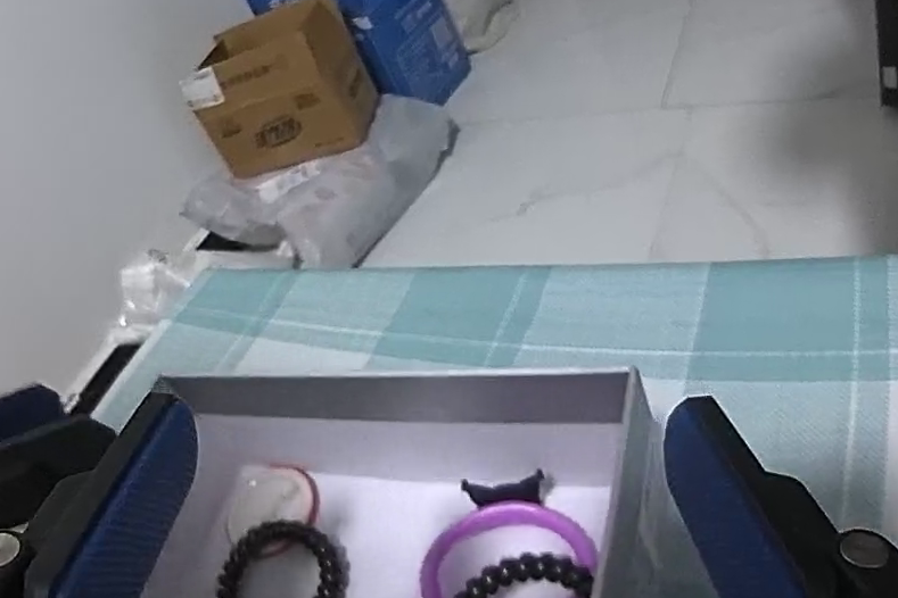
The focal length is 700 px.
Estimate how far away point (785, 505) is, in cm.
7.7
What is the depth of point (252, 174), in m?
1.192
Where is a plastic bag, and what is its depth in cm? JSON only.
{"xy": [330, 206], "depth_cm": 106.6}
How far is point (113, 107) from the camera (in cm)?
108.7
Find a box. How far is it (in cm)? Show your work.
Position in the image: (286, 93)
Edges: (205, 128), (359, 56)
Size in the image = sqrt((359 - 205)^2 + (128 - 56)^2) = 170 px
Physical size ≈ 28.8 cm
Distance from the camera = focal length * physical size / size in the image = 700 * 28.8 / 170 = 118.6 cm
